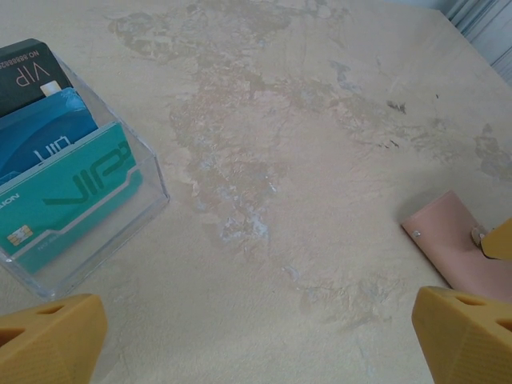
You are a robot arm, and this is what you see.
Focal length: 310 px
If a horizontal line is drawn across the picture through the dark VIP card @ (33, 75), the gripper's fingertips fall below it.
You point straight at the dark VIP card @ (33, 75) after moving 14.0 cm left and 5.1 cm up.
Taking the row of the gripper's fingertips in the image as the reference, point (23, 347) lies below it.
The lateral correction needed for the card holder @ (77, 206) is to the left.
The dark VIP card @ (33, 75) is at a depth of 19.4 cm.
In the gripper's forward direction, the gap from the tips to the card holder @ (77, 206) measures 10.1 cm.
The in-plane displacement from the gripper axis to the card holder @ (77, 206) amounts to 11.2 cm left and 2.3 cm down.
